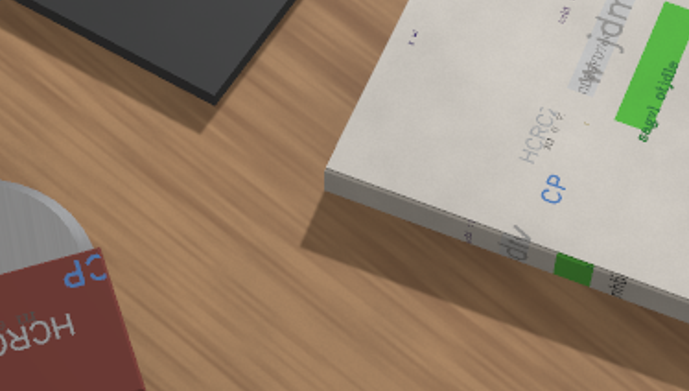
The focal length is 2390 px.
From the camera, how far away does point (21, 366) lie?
51.8 centimetres

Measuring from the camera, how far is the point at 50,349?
520 mm

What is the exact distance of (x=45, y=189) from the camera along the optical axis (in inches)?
30.14

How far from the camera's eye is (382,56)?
779 millimetres

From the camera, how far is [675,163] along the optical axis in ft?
2.491

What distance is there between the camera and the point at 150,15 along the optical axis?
2.603ft
